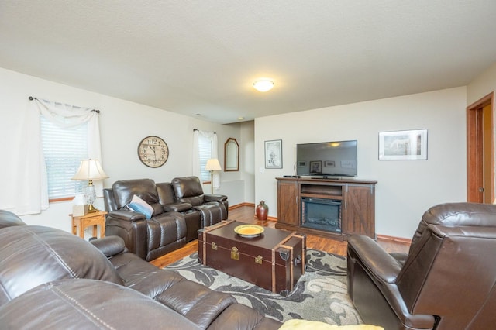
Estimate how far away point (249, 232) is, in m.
2.477
